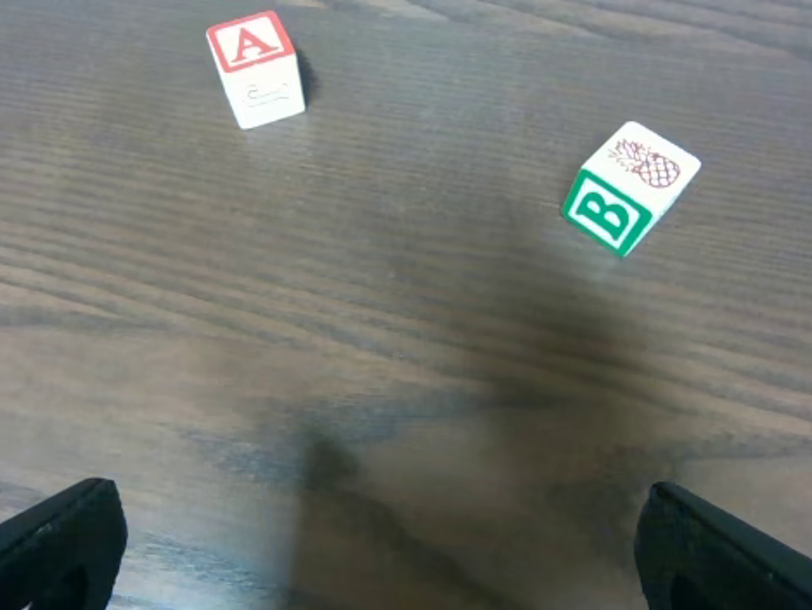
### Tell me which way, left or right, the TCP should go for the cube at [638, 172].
Right

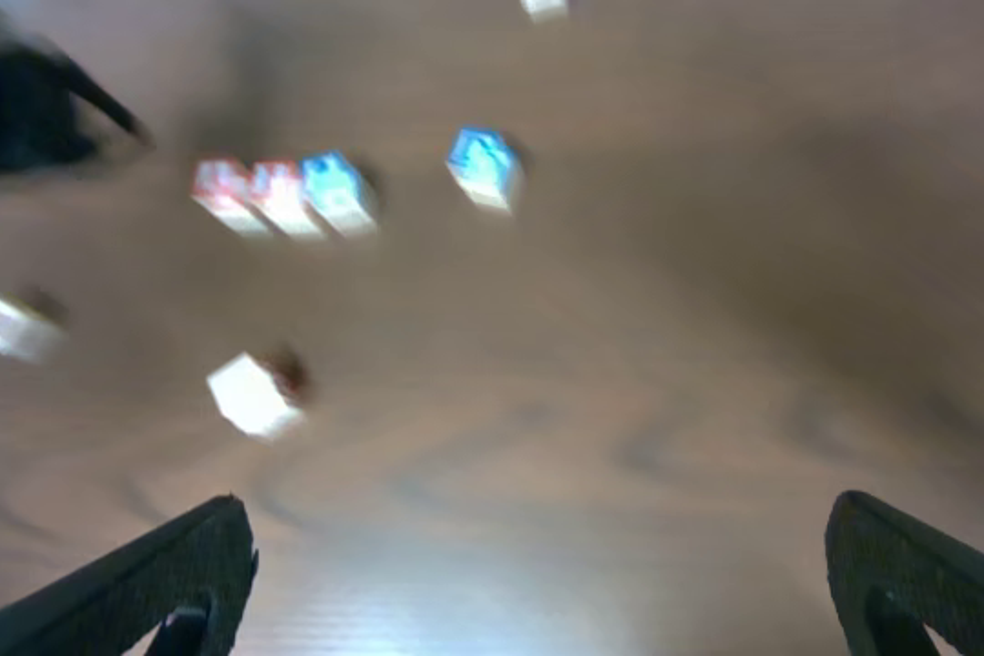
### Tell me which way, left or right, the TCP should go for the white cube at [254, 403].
Left

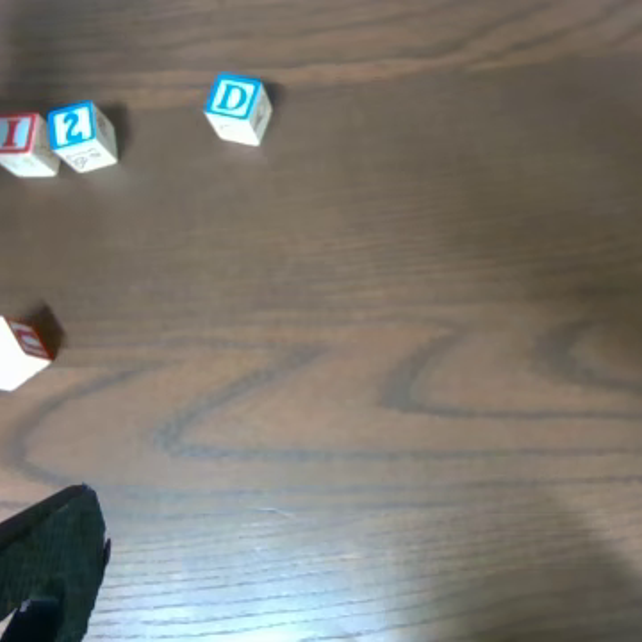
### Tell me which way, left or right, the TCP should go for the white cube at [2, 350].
Left

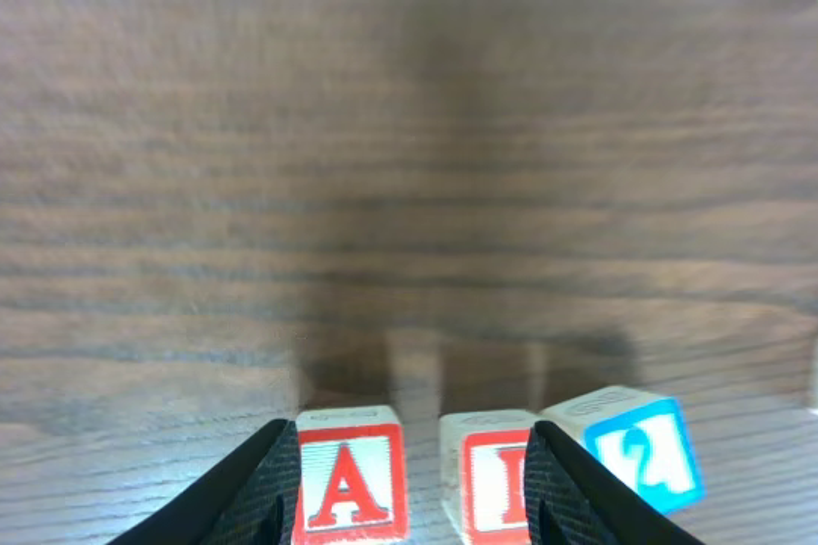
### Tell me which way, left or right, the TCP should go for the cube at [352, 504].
Left

